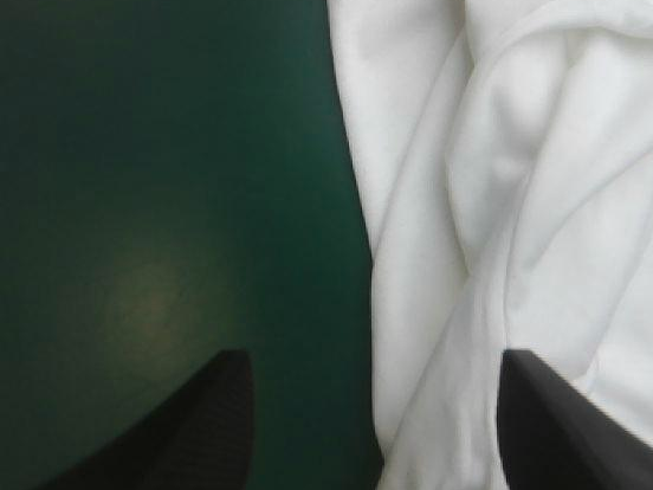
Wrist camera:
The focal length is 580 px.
Query: What planar nudge makes the fingers point straight at the cloth seen at <553, 147>?
Result: Right by 5.8cm; up by 3.2cm.
Query: How much further along its pointing direction must the tool tip go to reach the level of the cloth seen at <553, 147>?
Result: 8.8cm.
